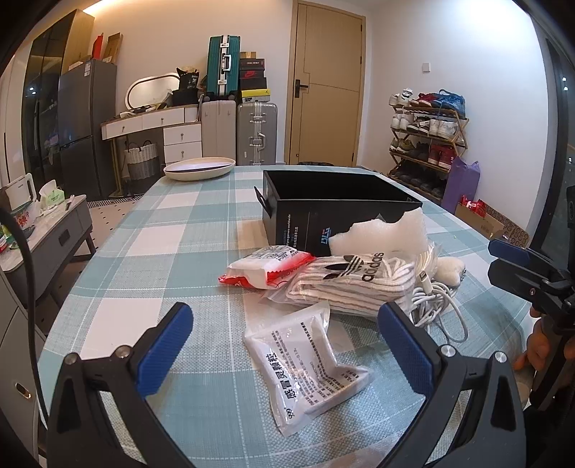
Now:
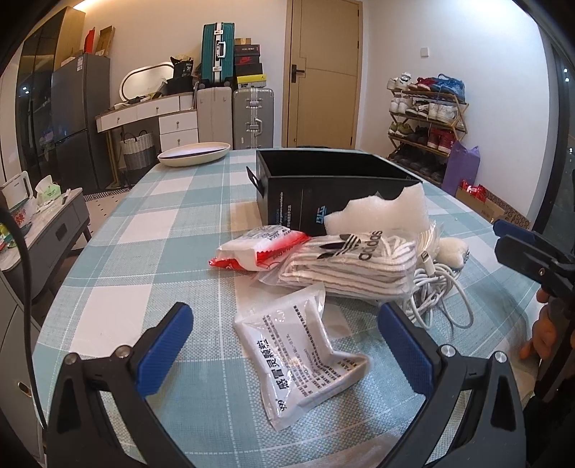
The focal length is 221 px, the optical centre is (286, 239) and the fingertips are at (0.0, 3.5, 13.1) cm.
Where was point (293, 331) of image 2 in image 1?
[300, 345]
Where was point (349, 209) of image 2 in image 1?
[353, 232]
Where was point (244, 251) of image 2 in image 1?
[254, 270]
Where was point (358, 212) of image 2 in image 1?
[361, 235]
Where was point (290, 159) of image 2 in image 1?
[297, 180]
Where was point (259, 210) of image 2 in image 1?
[265, 228]
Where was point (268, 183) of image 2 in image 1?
[277, 205]
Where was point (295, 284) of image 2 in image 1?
[302, 302]
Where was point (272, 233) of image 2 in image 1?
[281, 254]
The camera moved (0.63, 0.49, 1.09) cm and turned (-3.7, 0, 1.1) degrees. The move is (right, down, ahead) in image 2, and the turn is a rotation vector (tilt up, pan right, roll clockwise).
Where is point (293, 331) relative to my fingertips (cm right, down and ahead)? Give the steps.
In image 1: (300, 345)
Lens distortion: small
Without the rotation = (300, 345) rotated by (3.7, 0, -1.1) degrees = (301, 328)
Disparity in x = 301 - 293 = 8 px, too small to triangulate
Depth by eye ~ 12.9 cm
Right of the camera ~ 0.5 cm
Down from the camera ~ 5.7 cm
From the fingertips = (right, down, depth) - fingertips = (0.5, 5.7, 12.9) - (0.0, 3.5, 13.1) = (0.5, 2.2, -0.2) cm
Is that point where the fingertips would close? no
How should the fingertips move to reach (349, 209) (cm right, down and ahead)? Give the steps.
In image 1: (353, 232)
Lens distortion: small
Without the rotation = (353, 232) rotated by (3.7, 0, -1.1) degrees = (353, 216)
Disparity in y = 216 - 209 = 7 px, too small to triangulate
Depth by eye ~ 17.8 cm
Right of the camera ~ 5.3 cm
Down from the camera ~ -2.5 cm
From the fingertips = (right, down, depth) - fingertips = (5.3, -2.5, 17.8) - (0.0, 3.5, 13.1) = (5.3, -6.0, 4.7) cm
Is that point where the fingertips would close? no
